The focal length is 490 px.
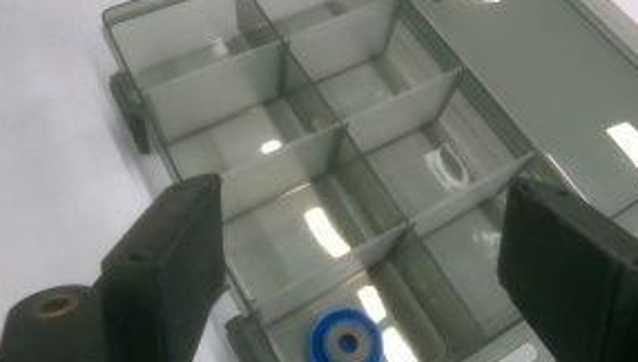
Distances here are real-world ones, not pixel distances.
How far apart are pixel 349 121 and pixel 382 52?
0.274 feet

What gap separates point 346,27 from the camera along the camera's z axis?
0.749ft

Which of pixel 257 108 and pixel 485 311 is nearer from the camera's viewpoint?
pixel 485 311

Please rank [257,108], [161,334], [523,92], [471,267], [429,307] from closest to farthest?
[161,334], [429,307], [471,267], [257,108], [523,92]

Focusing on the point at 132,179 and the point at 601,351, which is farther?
the point at 132,179

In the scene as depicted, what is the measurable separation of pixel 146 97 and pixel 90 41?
0.298ft

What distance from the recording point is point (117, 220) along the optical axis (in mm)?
211

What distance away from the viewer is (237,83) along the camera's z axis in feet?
0.72

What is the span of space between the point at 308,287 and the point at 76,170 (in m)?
0.12

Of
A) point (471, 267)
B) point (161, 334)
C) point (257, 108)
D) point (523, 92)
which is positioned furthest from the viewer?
point (523, 92)

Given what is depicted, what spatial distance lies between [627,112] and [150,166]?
24.9cm

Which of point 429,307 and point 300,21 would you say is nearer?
point 429,307

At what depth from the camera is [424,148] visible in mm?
240

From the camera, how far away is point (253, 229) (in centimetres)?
21.4

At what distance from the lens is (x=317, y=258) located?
0.21 metres

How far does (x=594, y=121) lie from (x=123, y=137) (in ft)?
0.79

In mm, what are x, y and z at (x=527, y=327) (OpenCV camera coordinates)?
(73, 51, 171)

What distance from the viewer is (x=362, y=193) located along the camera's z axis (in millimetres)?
206

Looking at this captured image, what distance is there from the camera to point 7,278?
19.6 centimetres

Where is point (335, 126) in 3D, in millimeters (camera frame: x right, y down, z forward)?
(7, -22, 192)

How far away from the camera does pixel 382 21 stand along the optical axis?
0.24 metres

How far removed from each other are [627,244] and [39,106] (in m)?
0.25

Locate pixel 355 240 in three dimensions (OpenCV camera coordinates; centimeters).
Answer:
(1.6, 2.6, 21.6)
